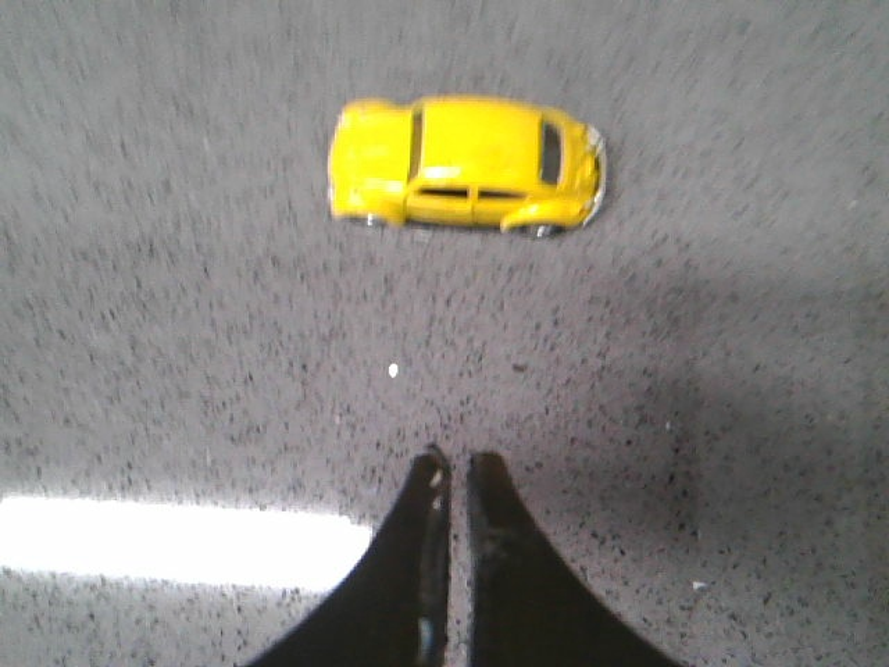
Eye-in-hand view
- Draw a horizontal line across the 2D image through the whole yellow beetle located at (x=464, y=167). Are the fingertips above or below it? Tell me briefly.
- In the 2D image, the fingertips are below the whole yellow beetle located at (x=464, y=167).
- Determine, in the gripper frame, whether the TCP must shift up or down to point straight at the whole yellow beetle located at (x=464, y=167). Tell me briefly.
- Shift up.
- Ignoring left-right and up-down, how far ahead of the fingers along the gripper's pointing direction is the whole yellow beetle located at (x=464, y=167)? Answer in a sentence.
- The forward distance from the fingertips along the approach axis to the whole yellow beetle located at (x=464, y=167) is 0.151 m.
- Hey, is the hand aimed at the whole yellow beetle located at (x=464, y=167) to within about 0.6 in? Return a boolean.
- false
